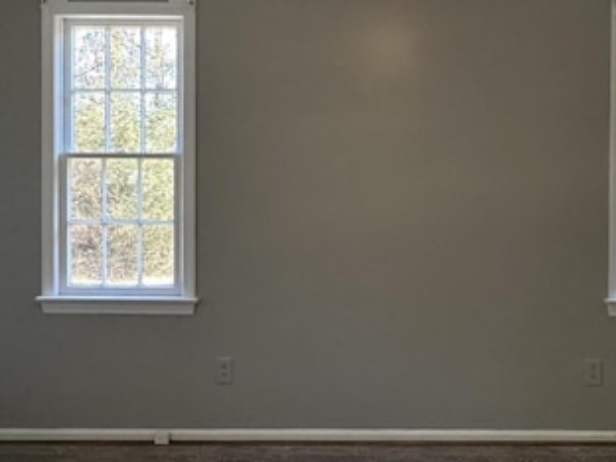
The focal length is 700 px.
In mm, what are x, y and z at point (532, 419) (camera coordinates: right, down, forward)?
(1153, 961, 3583)

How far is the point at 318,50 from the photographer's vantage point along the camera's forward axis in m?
3.51

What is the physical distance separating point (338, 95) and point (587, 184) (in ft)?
4.41

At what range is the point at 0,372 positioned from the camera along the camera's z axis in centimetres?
383

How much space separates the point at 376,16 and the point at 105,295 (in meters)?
1.98

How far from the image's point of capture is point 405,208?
3.54 metres

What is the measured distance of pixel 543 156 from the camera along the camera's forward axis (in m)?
3.45

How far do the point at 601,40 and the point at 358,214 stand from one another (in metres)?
1.52

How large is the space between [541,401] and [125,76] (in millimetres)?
2725

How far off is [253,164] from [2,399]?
176cm

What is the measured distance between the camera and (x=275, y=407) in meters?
3.71

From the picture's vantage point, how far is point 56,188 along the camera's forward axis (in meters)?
3.72

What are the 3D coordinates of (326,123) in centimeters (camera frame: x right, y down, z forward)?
(10, -55, 354)

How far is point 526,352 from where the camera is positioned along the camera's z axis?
3.56 meters

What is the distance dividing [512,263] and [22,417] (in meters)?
2.62

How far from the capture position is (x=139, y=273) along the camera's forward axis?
3.76 meters

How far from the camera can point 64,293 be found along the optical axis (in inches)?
149

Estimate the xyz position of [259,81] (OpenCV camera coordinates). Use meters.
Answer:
(-0.24, -0.76, 3.55)
